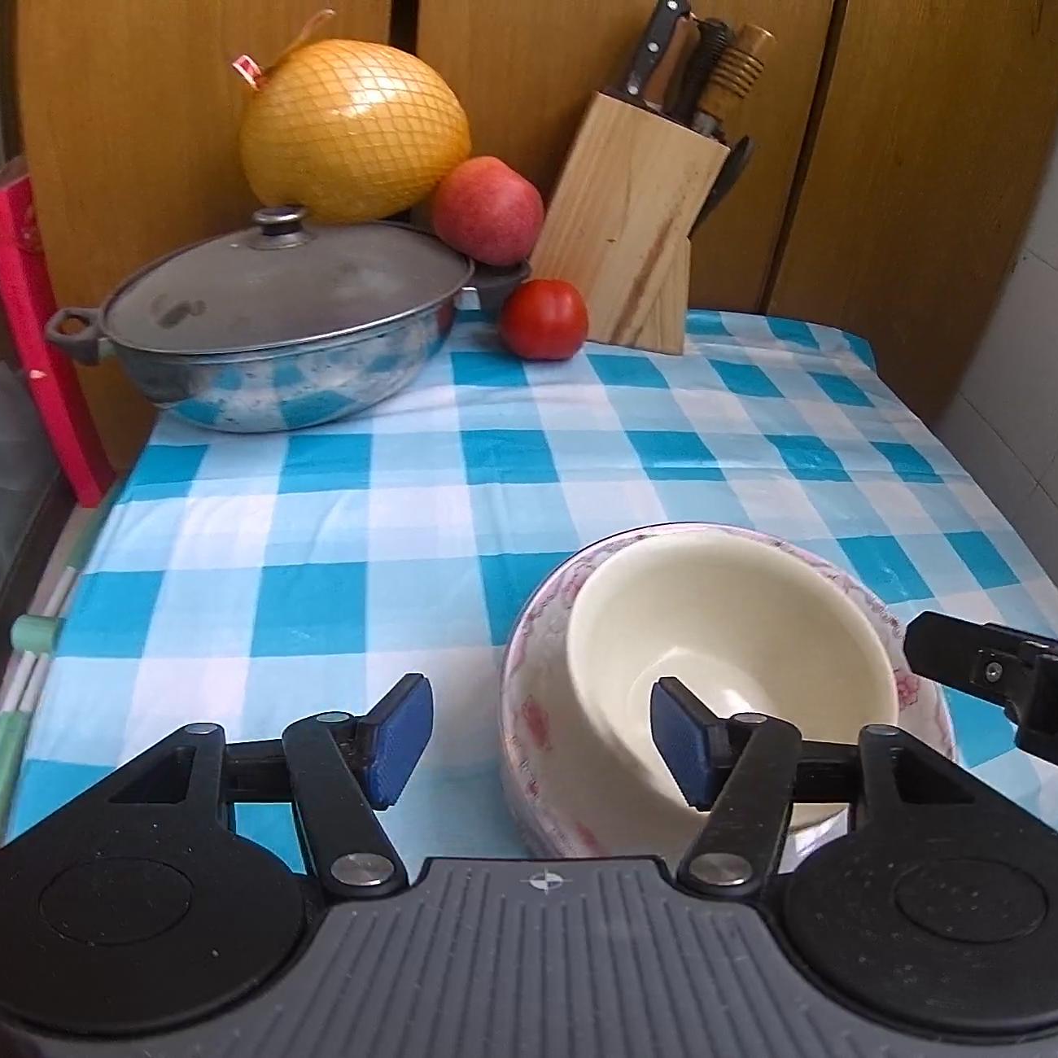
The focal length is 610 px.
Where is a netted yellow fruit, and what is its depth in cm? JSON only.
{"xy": [350, 130], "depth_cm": 29.8}
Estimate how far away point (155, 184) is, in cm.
39.3
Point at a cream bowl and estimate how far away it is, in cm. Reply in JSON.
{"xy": [730, 615], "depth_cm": 22.7}
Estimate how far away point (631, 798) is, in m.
0.156
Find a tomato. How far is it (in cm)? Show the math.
Position in the image: (544, 317)
Edge pixels: (499, 319), (588, 319)
Span in pixels = 588 - 499 = 89 px
Physical span: about 6.8 cm
Distance = focal length * physical span / span in pixels = 610 * 6.8 / 89 = 46.6 cm
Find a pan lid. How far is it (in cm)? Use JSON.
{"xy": [286, 281], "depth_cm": 31.6}
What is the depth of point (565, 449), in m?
0.381
